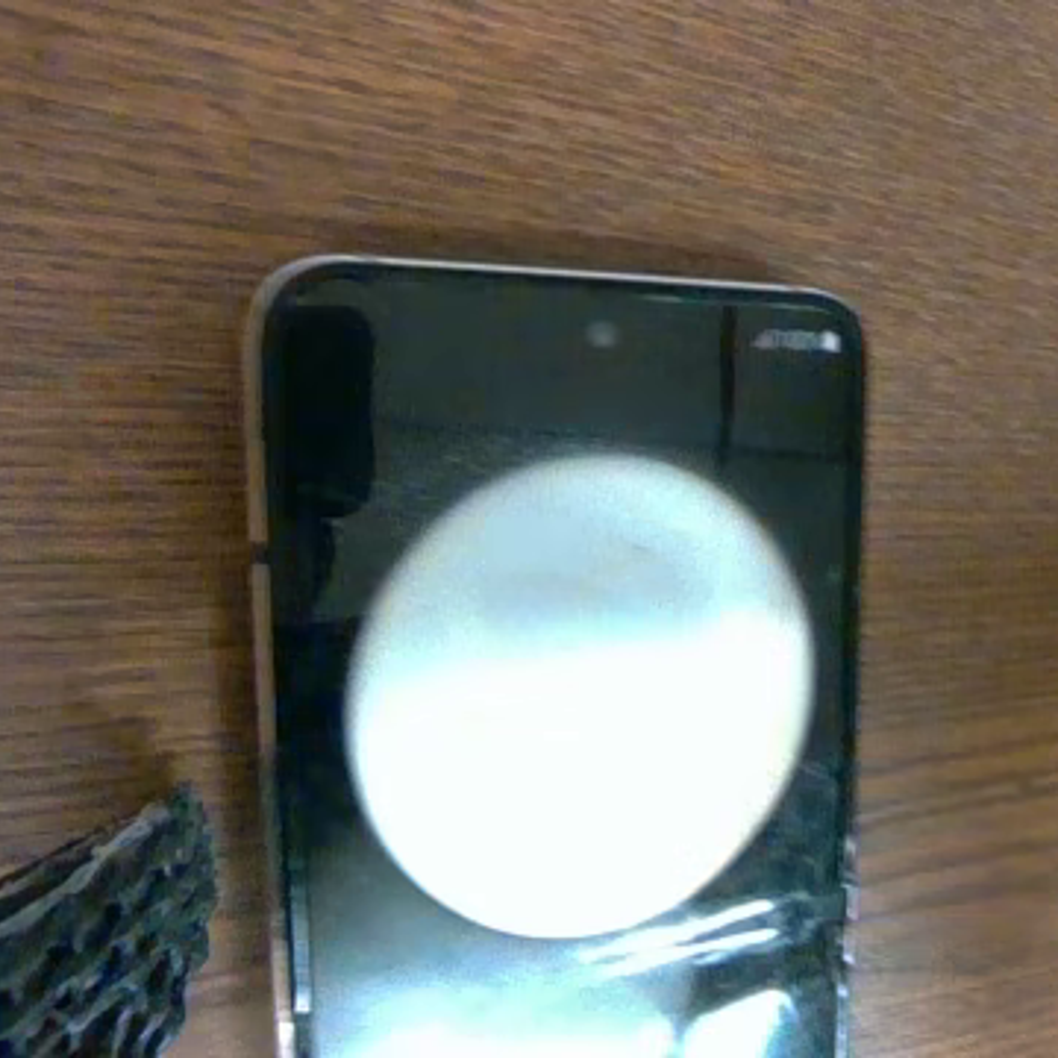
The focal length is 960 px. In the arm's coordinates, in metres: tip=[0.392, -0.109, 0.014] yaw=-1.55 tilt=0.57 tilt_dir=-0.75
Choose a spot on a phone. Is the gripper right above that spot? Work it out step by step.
Phone: pixel (459, 383)
Going straight down, the gripper lands at: (604, 812)
Gap right in the image ~ -0.016 m
Gap up in the image ~ 0.048 m
Image right, in the arm's axes = (cos(yaw), sin(yaw)) = (cos(-1.55), sin(-1.55)) = (0.021, -1.000)
Image up, in the arm's axes = (-sin(yaw), cos(yaw)) = (1.000, 0.021)
Move = gap right * image right + gap up * image up = -0.016 * (0.021, -1.000) + 0.048 * (1.000, 0.021) = (0.048, 0.017) m
Target = tip + move = (0.392, -0.109) + (0.048, 0.017) = (0.440, -0.092) m
Length of the move = sqrt(0.048**2 + 0.017**2) = 0.051 m
Lined up (within 0.02 m)? 0.051 >= 0.02, so no
